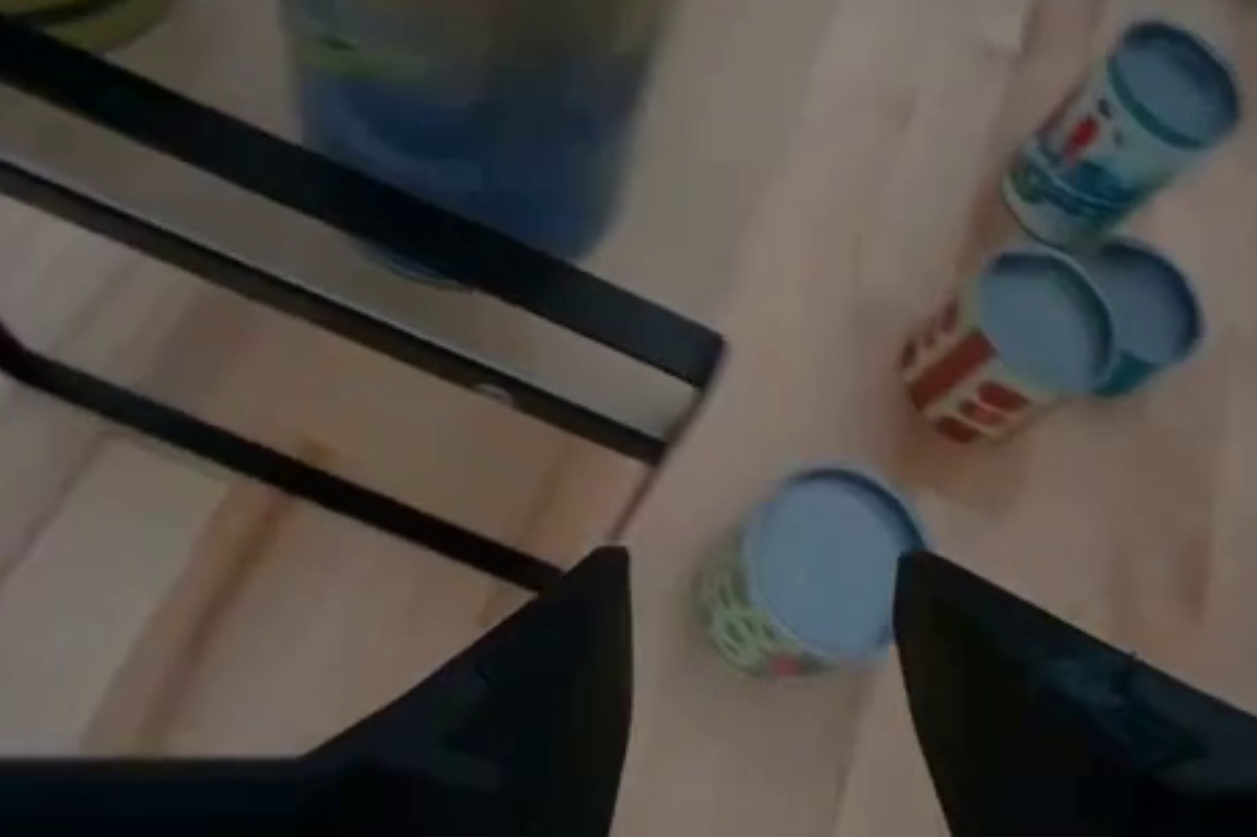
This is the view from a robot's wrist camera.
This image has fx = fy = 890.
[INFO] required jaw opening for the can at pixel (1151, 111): 2.2 inches
